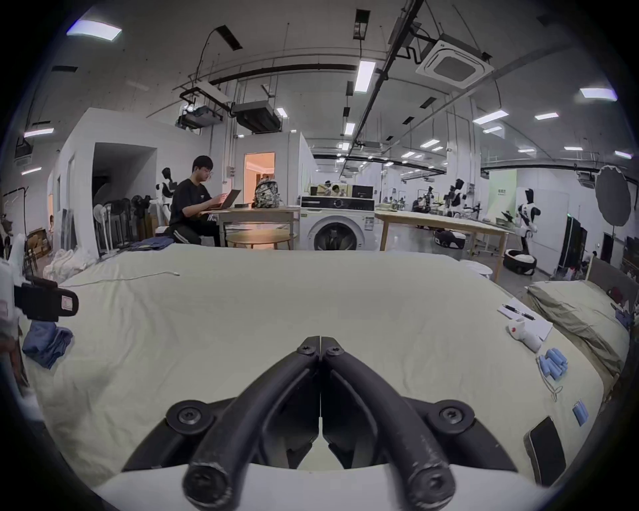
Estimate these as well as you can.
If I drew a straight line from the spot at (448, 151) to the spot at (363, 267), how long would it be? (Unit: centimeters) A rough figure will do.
I'd say 720 cm.
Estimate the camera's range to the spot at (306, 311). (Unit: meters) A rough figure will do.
That's 0.47 m.
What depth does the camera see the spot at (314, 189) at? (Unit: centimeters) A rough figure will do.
Looks like 185 cm.
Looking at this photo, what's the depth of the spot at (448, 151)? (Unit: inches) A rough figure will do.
Roughly 199 in from the viewpoint.
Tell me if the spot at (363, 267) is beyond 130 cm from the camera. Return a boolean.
false
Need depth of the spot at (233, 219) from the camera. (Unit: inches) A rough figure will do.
The camera is 64 in from the spot at (233, 219).
